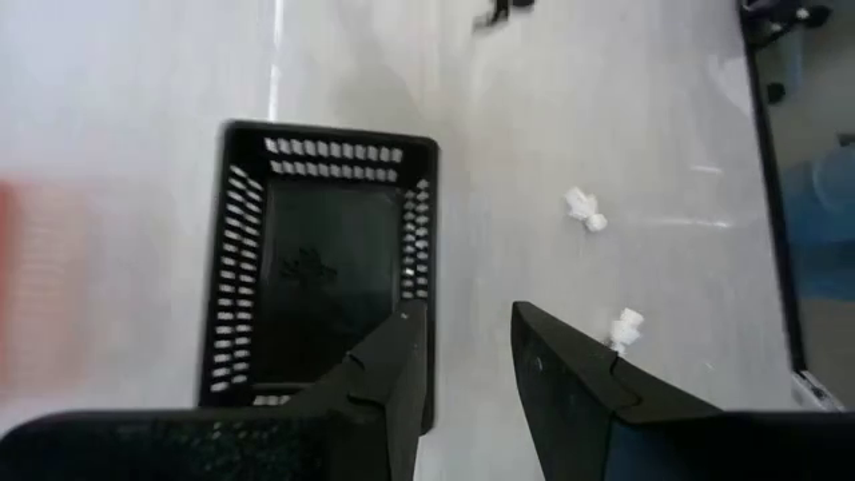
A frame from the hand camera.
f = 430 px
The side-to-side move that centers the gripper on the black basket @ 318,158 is 7cm to the left.
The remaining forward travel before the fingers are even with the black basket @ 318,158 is 15cm.
